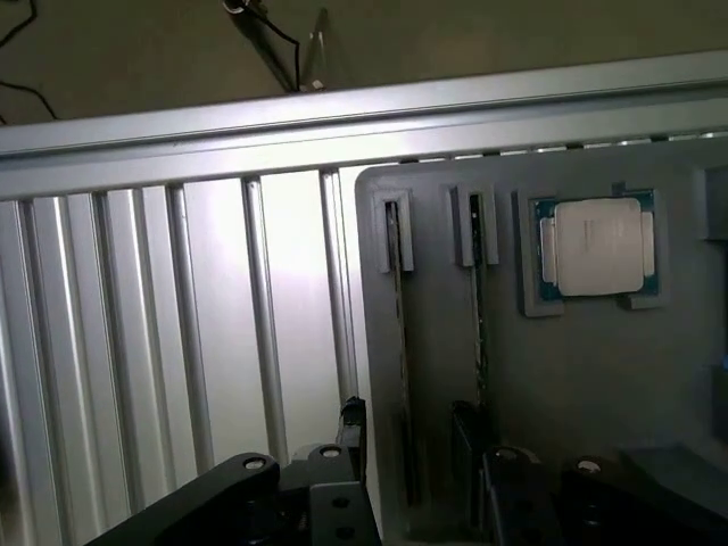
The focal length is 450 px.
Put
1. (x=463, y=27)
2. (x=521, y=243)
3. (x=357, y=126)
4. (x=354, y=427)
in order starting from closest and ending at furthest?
(x=354, y=427)
(x=521, y=243)
(x=357, y=126)
(x=463, y=27)

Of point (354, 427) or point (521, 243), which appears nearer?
point (354, 427)

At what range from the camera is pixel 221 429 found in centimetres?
23.2

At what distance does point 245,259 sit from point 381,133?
92 mm

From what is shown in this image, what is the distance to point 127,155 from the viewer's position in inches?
8.95

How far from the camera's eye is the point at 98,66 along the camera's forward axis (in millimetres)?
1108

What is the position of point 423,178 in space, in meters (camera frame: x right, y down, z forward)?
(0.028, -0.046, 0.208)

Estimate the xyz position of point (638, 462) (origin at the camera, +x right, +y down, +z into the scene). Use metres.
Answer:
(0.125, 0.084, 0.202)

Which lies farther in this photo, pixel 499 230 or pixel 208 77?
pixel 208 77

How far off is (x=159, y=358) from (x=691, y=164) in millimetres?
274

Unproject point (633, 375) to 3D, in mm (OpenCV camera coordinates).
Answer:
(127, 46, 209)

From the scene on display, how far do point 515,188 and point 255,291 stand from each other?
0.136 metres

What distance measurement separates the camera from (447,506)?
0.215 m

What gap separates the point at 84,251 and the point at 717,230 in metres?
0.303

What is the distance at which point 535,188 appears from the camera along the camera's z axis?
203mm

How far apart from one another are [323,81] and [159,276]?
38.43 inches

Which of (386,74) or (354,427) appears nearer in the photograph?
(354,427)

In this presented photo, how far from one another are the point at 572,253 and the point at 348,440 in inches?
5.19

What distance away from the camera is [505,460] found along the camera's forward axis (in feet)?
0.332

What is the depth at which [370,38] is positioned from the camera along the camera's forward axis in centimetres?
107.0

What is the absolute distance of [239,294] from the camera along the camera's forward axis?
0.745 feet

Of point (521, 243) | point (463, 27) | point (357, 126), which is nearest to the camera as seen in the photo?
point (521, 243)

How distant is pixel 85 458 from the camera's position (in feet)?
0.773
